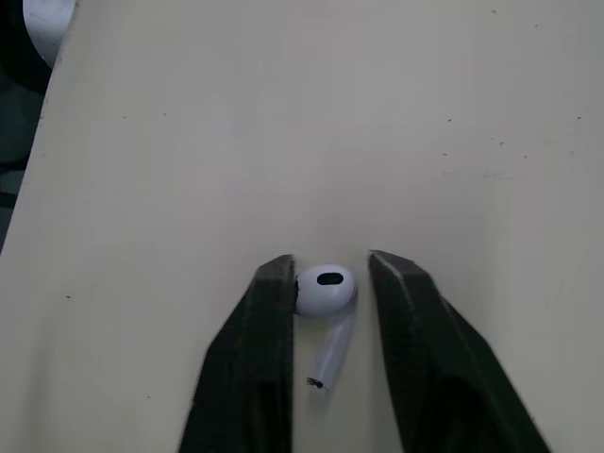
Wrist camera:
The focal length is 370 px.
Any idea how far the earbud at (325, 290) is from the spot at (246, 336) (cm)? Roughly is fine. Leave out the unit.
3
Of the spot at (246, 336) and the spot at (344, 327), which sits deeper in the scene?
spot at (344, 327)
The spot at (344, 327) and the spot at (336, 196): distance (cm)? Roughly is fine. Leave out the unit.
4
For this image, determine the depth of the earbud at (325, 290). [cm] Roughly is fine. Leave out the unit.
10
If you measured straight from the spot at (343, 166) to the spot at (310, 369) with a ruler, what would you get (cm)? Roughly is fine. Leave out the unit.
6
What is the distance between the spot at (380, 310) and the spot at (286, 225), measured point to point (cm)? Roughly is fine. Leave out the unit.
4
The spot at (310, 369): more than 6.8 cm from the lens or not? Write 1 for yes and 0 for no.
1
